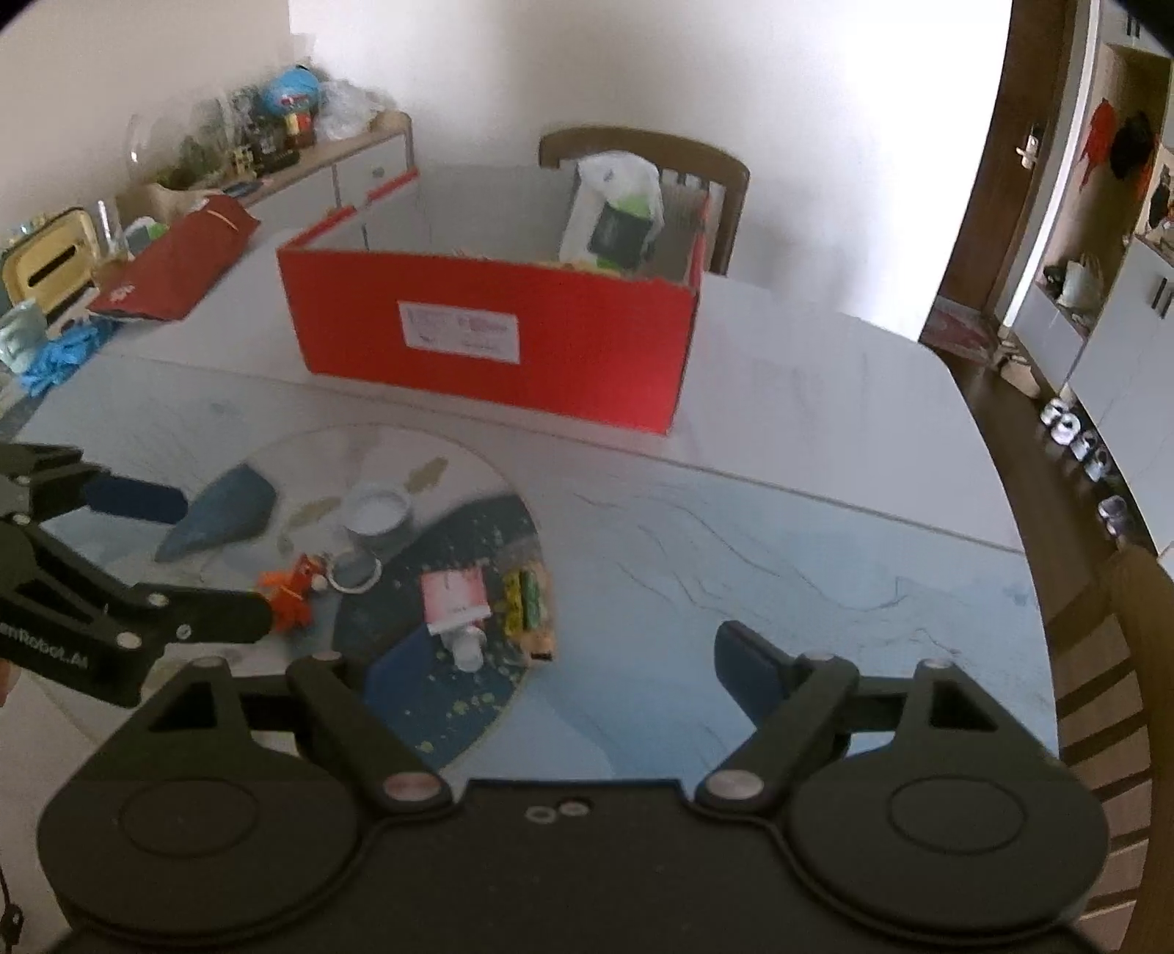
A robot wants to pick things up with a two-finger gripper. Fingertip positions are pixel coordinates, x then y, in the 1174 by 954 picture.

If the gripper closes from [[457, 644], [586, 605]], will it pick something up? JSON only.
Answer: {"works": false, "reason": "blocked"}

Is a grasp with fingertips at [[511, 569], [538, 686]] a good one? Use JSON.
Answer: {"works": true}

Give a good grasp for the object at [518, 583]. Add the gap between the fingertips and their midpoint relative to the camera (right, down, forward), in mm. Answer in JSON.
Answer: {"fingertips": [[503, 555], [566, 700]], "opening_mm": 83, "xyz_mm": [-21, 57, 250]}

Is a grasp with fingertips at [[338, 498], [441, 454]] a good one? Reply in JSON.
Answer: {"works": false, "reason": "slips"}

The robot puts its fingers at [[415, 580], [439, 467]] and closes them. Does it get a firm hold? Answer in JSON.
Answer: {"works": false, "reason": "misses"}

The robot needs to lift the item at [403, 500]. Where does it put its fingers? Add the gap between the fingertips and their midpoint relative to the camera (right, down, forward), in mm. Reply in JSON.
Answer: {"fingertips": [[328, 536], [429, 498]], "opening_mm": 61, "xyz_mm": [-110, 10, 288]}

